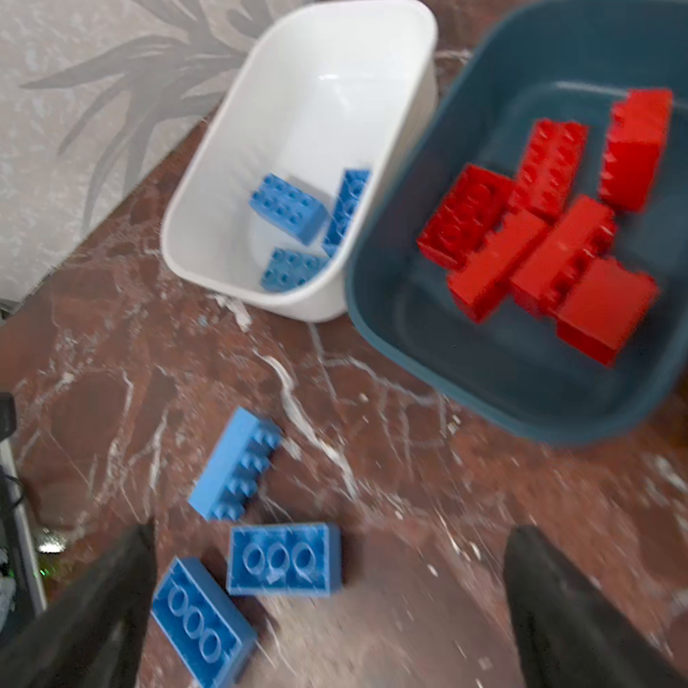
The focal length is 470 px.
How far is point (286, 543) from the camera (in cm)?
27.3
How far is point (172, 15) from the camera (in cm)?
50.8
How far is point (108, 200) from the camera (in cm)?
57.8
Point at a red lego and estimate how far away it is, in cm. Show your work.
Position in the image: (640, 116)
Edges: (622, 208), (646, 90)
Span in pixels = sqrt((646 - 622)^2 + (208 - 90)^2) = 120 px
True span: about 6.5 cm
Depth = focal length * true span / span in pixels = 470 * 6.5 / 120 = 25.5 cm
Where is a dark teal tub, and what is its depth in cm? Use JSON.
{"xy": [576, 47], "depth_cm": 31.0}
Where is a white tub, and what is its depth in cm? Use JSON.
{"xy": [328, 105], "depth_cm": 42.9}
